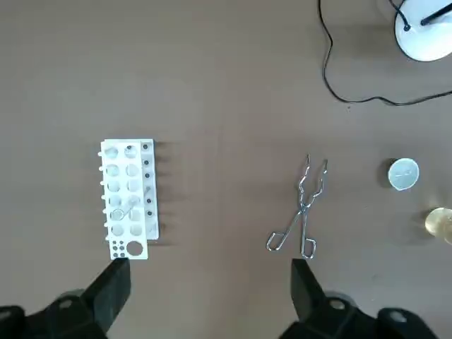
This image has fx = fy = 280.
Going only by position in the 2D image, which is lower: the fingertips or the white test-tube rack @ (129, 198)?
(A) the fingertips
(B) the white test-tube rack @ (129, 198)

A

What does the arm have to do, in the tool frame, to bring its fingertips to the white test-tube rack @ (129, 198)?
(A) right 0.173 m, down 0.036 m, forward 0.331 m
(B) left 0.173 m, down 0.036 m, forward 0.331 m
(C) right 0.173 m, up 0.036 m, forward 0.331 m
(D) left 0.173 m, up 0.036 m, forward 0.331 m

B

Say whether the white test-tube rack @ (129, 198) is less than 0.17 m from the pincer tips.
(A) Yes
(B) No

B

